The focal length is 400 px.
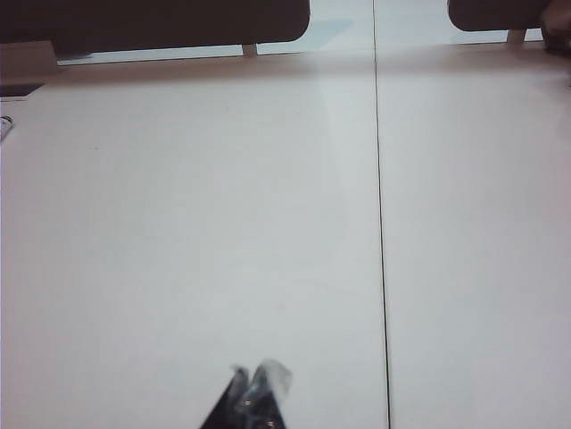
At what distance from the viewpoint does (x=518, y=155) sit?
36.2cm

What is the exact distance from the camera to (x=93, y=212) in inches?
13.88

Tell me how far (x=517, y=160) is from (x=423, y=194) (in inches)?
3.88

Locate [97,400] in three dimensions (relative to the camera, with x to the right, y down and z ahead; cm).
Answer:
(-10.1, 9.8, 21.4)

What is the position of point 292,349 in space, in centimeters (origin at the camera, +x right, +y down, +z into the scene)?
(0.1, 7.6, 22.7)

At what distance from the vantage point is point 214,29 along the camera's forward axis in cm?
63.9

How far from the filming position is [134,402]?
21.1 centimetres

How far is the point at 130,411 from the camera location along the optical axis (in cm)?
20.8

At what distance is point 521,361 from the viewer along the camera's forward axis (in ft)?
0.69

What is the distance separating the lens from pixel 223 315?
250 millimetres

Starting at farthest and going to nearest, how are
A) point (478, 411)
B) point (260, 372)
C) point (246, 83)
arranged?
point (246, 83)
point (260, 372)
point (478, 411)

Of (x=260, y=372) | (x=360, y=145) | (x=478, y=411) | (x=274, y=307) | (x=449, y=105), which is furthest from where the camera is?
(x=449, y=105)

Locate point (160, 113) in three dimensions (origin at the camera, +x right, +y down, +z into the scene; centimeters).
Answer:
(-16.5, -12.7, 51.5)

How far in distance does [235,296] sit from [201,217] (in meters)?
0.09

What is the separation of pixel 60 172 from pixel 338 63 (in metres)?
0.40

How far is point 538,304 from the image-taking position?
0.776 feet

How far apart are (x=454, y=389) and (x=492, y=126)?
296mm

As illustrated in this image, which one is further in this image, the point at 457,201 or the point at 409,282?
the point at 457,201

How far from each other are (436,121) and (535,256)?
20.4 cm

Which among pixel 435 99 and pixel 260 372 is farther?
pixel 435 99

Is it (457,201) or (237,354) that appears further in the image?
(457,201)

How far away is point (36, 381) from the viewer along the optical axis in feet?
0.74

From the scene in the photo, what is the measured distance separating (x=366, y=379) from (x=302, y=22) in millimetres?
551
